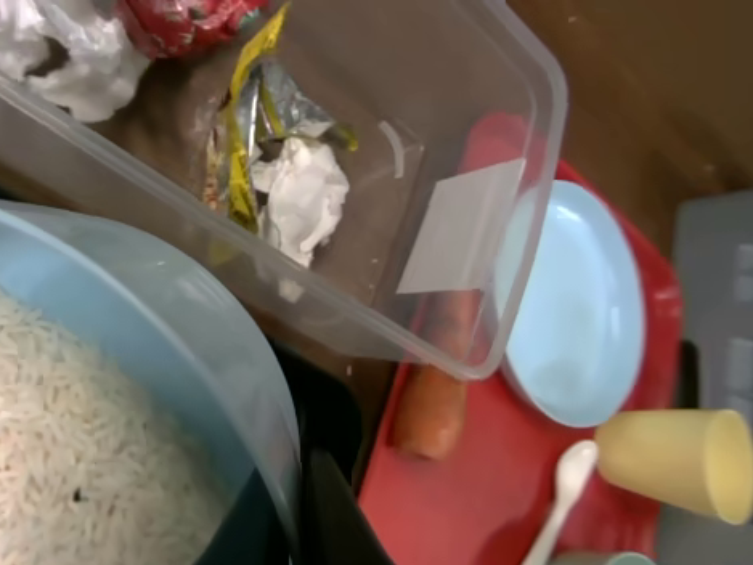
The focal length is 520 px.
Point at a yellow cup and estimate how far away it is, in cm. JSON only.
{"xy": [679, 458], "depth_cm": 34.4}
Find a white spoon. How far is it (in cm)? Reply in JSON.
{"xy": [577, 463], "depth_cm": 37.9}
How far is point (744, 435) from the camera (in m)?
0.367
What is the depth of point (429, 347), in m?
0.204
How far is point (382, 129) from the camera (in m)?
0.338
